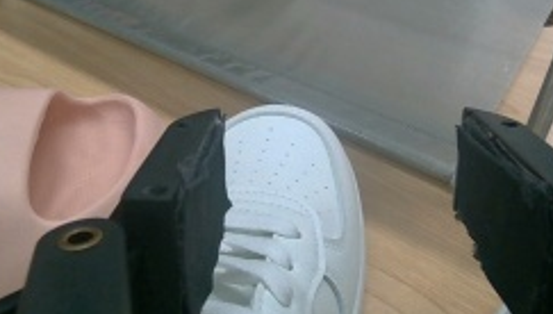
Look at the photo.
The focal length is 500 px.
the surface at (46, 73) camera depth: 363 mm
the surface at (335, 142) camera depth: 229 mm
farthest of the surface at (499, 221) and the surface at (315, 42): the surface at (315, 42)
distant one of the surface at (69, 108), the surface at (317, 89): the surface at (317, 89)
